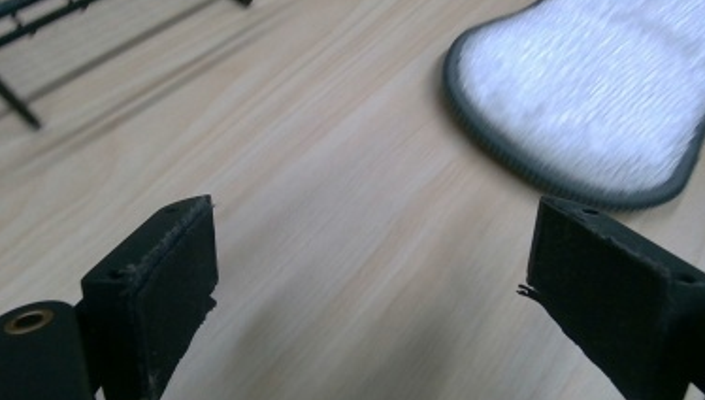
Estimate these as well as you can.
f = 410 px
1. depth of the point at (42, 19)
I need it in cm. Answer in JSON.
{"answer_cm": 13.4}
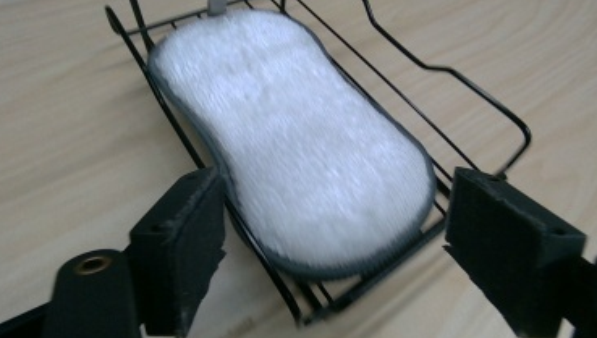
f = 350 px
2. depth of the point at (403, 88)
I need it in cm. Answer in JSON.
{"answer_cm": 25.8}
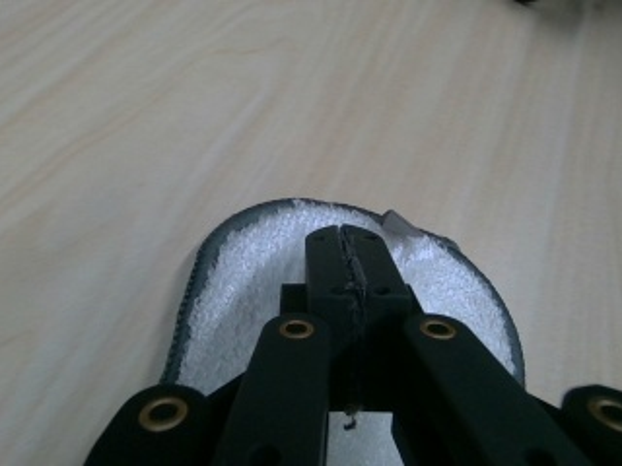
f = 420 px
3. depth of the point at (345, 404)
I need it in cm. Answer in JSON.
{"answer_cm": 7.8}
